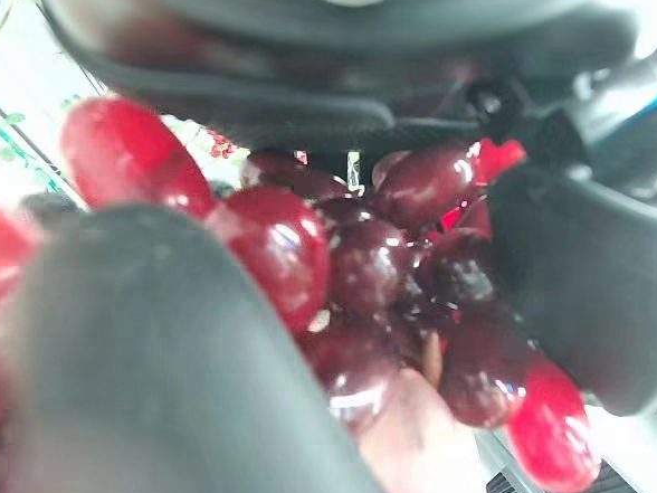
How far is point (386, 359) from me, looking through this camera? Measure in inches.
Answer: About 3.2 inches.
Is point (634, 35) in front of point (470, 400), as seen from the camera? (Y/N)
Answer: Y.
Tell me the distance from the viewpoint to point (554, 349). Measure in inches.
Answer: About 3.0 inches.
